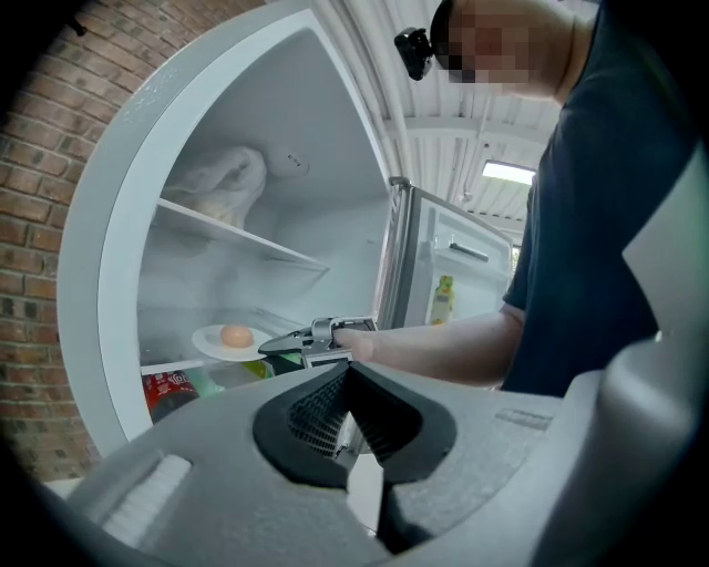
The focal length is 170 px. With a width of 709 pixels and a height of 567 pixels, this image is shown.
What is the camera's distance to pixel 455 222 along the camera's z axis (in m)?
0.429

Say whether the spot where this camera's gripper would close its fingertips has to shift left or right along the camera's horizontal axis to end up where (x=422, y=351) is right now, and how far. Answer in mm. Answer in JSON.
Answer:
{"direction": "right", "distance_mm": 74}

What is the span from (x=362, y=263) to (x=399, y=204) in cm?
19.5

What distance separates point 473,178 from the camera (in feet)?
5.908

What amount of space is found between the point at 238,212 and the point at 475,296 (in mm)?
665

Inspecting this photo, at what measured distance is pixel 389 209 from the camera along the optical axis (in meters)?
0.436

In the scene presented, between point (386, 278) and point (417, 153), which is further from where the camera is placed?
point (417, 153)

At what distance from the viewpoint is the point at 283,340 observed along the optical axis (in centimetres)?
23.4

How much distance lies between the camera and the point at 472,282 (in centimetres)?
43.7

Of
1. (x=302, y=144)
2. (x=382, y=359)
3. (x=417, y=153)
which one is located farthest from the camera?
(x=417, y=153)

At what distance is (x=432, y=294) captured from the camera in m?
0.377

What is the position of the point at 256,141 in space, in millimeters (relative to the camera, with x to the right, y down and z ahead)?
(-196, -285, 249)

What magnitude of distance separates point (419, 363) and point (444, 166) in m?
2.552

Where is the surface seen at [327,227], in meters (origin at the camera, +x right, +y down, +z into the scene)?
(-0.081, -0.167, 0.496)

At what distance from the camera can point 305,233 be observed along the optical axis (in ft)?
1.720

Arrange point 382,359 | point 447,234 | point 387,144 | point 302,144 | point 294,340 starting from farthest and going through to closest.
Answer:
point 387,144
point 447,234
point 302,144
point 294,340
point 382,359

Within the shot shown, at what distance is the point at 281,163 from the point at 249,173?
85 millimetres

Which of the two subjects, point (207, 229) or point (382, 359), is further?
point (207, 229)

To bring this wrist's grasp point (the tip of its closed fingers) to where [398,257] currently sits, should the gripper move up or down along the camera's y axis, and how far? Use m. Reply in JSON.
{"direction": "up", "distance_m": 0.115}

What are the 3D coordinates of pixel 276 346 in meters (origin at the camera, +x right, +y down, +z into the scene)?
(-0.114, 0.095, 0.225)

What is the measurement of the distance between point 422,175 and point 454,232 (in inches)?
89.15

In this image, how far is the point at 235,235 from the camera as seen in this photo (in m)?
0.219

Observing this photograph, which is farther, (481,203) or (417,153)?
(481,203)

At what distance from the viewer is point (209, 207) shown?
24.8cm

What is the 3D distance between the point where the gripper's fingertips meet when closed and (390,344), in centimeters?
9.6

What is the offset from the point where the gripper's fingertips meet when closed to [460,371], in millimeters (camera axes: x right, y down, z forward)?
(123, 57, 61)

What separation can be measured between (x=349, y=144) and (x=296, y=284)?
404 mm
